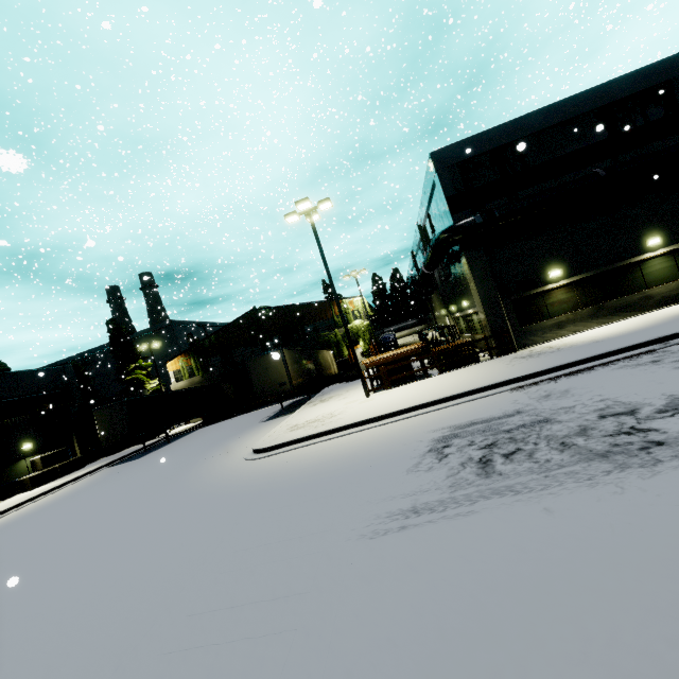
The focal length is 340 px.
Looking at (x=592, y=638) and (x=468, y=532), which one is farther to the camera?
(x=468, y=532)

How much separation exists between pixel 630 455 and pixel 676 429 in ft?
3.72

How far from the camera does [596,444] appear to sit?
5.89 m

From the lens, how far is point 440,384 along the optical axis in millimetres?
14117

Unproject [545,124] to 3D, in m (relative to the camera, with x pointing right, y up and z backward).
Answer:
(10.06, 10.47, -16.55)

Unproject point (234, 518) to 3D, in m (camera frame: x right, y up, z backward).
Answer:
(-2.37, -4.06, -7.71)

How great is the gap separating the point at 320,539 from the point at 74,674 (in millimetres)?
3464

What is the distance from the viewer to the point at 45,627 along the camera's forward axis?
5648 millimetres

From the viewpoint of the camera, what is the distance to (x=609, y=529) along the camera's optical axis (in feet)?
12.7

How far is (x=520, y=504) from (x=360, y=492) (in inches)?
122

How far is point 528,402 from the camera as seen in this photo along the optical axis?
919cm

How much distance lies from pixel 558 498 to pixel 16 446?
31686mm

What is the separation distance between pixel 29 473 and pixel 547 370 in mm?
32064

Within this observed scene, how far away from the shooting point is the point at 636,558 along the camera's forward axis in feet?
11.2

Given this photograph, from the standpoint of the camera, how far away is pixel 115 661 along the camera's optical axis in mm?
4332

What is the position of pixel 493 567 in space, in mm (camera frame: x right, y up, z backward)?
(1765, -2601, -3881)

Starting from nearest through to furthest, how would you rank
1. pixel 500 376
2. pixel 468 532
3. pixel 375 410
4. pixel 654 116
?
pixel 468 532
pixel 500 376
pixel 375 410
pixel 654 116

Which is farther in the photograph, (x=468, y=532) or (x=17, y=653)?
(x=17, y=653)

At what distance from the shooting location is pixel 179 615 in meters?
4.81

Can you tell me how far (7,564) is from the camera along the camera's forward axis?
9547 millimetres

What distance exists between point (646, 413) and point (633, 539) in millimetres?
3926

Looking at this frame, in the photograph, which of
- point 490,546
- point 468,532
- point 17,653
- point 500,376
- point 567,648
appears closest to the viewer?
point 567,648

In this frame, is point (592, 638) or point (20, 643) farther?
point (20, 643)
